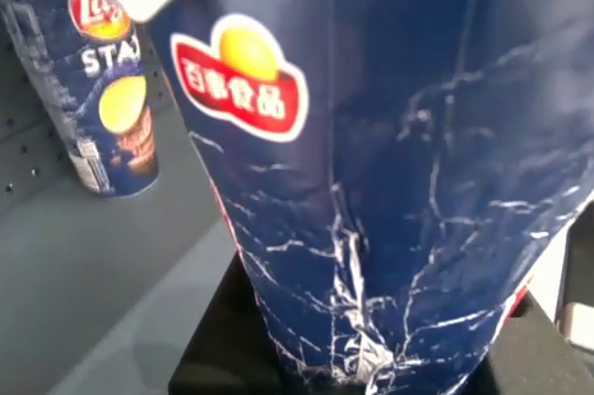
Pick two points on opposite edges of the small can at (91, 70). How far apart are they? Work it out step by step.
Actual size ≈ 7.7 cm
Edge pixels: (38, 96), (140, 47)
Size in pixels = √((140 - 38)² + (96 - 47)²) = 113 px
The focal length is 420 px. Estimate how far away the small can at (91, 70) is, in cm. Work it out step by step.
Distance from the camera = focal length · actual size / size in pixels = 420 · 7.7 / 113 = 28.6 cm
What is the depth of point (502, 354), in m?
0.071
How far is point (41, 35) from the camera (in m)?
0.251
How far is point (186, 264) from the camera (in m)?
0.315
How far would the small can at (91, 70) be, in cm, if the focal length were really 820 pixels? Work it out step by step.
Distance from the camera = focal length · actual size / size in pixels = 820 · 7.7 / 113 = 55.9 cm
